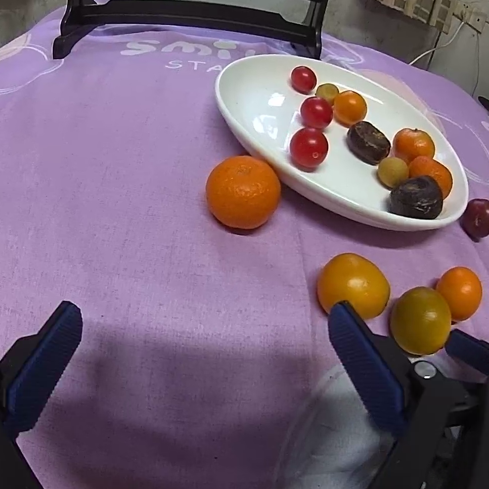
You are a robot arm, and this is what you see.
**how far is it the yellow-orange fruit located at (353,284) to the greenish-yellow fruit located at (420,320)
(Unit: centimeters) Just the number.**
4.7

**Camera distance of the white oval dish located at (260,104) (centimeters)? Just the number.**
28.0

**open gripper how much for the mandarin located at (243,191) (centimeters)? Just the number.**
4.5

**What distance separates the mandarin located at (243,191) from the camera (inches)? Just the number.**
6.8

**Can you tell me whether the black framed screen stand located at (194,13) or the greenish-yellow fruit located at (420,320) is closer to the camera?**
greenish-yellow fruit

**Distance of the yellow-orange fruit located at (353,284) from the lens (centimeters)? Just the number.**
14.2

